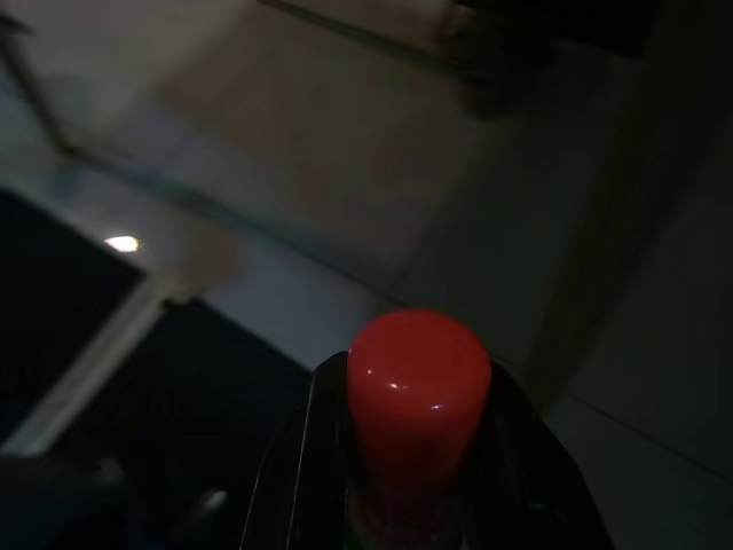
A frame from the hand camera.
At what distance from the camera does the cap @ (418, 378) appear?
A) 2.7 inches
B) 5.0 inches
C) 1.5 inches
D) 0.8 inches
A) 2.7 inches
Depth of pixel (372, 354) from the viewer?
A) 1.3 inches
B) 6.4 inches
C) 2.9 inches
C) 2.9 inches
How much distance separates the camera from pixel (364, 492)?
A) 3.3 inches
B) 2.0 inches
A) 3.3 inches
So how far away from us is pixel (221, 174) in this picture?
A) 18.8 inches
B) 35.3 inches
B) 35.3 inches
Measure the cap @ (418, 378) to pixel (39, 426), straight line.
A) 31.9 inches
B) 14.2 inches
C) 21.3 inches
A) 31.9 inches
